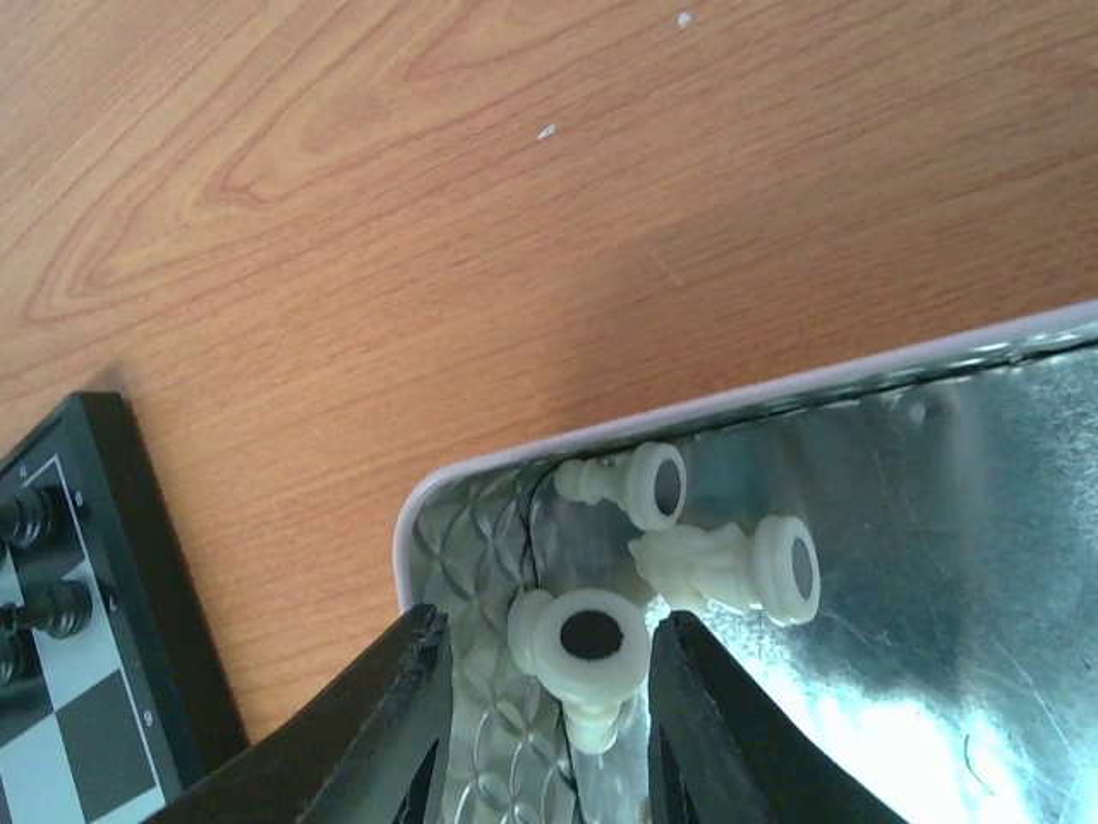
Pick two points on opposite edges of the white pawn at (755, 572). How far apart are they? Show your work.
True span ~ 2.8 cm
Edges: (651, 583), (817, 567)
Apparent span = sqrt((817 - 651)**2 + (583 - 567)**2) = 167 px
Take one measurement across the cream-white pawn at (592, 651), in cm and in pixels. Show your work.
True span ~ 2.0 cm
Edges: (544, 686), (642, 617)
Apparent span = sqrt((642 - 544)**2 + (686 - 617)**2) = 120 px
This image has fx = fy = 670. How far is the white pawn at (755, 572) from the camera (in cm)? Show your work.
Distance from the camera = focal length * true span / apparent span = 670 * 2.8 / 167 = 11.2 cm
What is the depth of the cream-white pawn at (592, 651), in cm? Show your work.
Distance from the camera = focal length * true span / apparent span = 670 * 2.0 / 120 = 11.2 cm
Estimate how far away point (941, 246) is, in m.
0.115
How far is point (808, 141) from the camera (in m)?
0.125
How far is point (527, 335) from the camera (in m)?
0.148
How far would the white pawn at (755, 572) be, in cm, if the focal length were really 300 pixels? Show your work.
Distance from the camera = focal length * true span / apparent span = 300 * 2.8 / 167 = 5.0 cm
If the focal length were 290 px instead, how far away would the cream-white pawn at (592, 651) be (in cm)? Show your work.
Distance from the camera = focal length * true span / apparent span = 290 * 2.0 / 120 = 4.8 cm
